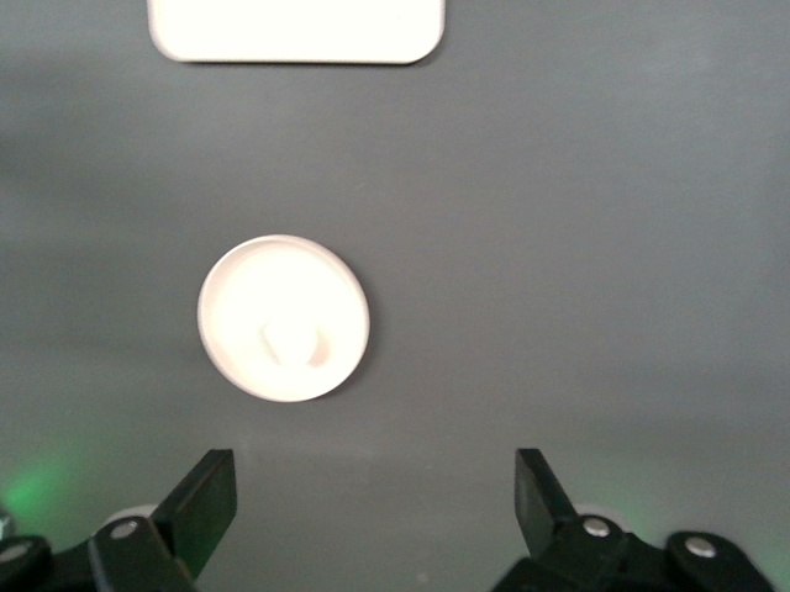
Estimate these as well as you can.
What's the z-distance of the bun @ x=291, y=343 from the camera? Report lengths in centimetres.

Roughly 57 cm.

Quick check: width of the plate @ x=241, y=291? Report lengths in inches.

Around 8 in, I'd say.

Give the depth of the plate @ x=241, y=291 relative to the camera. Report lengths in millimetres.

Approximately 567 mm.

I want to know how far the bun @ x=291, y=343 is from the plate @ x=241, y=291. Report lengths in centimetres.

That's roughly 9 cm.

